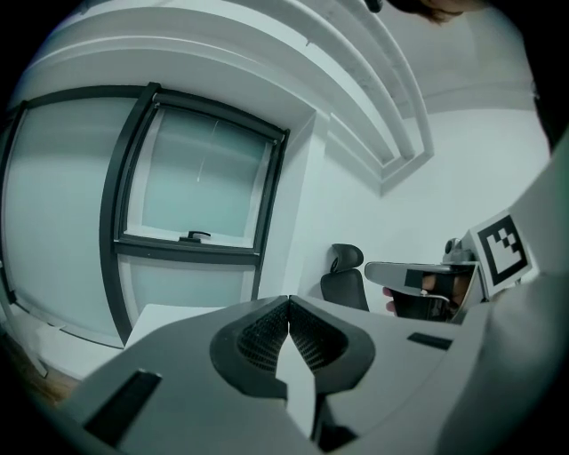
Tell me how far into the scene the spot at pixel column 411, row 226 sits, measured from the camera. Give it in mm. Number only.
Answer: 918
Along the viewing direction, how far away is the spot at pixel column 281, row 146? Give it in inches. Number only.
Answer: 32
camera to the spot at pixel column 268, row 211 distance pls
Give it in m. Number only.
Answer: 0.82
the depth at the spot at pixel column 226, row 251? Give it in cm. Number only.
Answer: 73
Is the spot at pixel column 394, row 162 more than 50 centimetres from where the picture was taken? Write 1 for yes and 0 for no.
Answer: 1
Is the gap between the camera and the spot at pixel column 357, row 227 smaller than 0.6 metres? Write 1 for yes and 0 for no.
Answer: 0
